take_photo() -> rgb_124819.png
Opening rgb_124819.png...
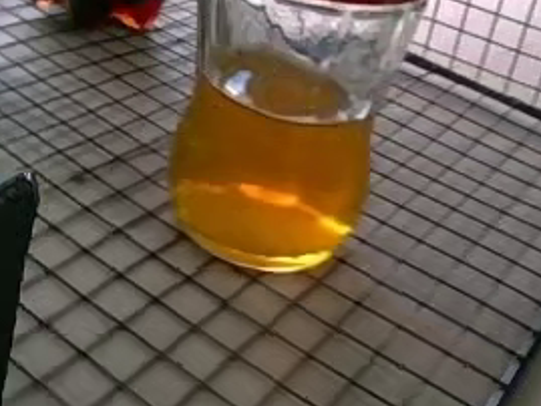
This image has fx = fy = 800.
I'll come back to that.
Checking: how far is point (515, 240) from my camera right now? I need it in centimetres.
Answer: 26.3 centimetres
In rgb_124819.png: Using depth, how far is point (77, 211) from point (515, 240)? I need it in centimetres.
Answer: 14.0 centimetres
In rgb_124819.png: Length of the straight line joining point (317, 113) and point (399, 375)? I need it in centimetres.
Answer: 6.8 centimetres
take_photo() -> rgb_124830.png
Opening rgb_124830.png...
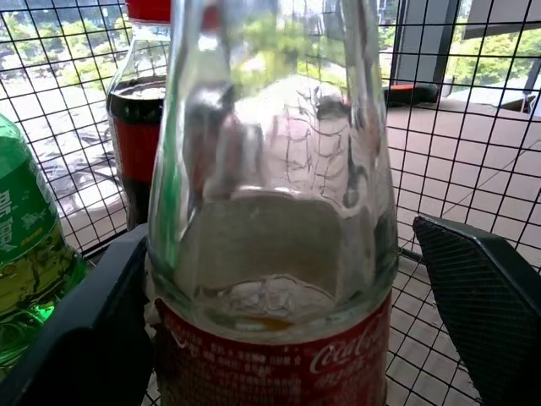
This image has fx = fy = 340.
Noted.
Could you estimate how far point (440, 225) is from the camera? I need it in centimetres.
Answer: 8.8 centimetres
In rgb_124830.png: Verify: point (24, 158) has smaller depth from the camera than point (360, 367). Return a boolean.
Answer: false
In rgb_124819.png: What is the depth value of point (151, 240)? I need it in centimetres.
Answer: 22.0 centimetres
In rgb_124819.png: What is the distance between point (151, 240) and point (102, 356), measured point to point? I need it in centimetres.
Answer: 4.7 centimetres
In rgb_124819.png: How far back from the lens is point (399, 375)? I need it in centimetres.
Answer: 19.8 centimetres
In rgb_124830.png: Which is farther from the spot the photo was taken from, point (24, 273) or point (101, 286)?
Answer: point (24, 273)
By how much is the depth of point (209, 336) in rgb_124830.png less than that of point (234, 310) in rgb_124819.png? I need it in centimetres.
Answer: 14.6 centimetres
